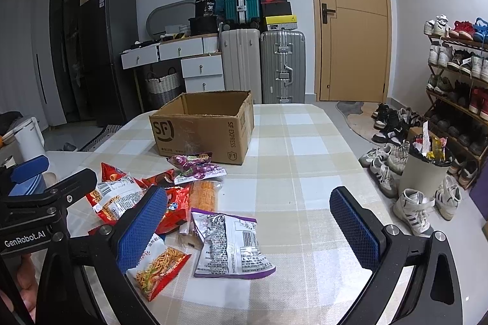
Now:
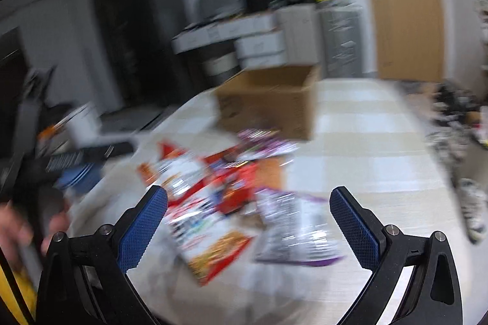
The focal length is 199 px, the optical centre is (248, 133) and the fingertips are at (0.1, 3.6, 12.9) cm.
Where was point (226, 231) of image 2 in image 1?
[164, 249]
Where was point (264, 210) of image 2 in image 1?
[200, 229]
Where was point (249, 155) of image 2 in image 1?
[184, 178]
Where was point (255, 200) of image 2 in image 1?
[189, 220]
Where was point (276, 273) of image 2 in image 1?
[216, 286]
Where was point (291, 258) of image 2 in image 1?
[227, 272]
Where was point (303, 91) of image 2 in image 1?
[239, 116]
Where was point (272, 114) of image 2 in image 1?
[206, 139]
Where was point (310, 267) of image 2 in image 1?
[244, 280]
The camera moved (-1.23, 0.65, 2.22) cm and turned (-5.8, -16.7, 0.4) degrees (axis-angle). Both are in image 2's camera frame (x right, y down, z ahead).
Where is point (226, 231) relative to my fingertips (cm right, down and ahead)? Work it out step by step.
Match in image 1: (164, 249)
Lens distortion: too large to triangulate
Depth ~ 23.1 cm
Right of the camera ~ -2.9 cm
Down from the camera ~ 12.4 cm
Offset = (right, down, depth) - fingertips = (-2.9, 12.4, 23.1) - (0.1, 3.6, 12.9) = (-3.0, 8.8, 10.2) cm
Would the fingertips close on that exact spot? no
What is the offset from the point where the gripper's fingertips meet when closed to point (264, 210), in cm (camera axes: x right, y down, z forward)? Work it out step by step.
Match in image 1: (200, 229)
Lens distortion: too large to triangulate
Depth ~ 23.7 cm
Right of the camera ~ 2.0 cm
Down from the camera ~ 9.7 cm
Offset = (right, down, depth) - fingertips = (2.0, 9.7, 23.7) - (0.1, 3.6, 12.9) = (1.9, 6.1, 10.8) cm
Would the fingertips close on that exact spot? no
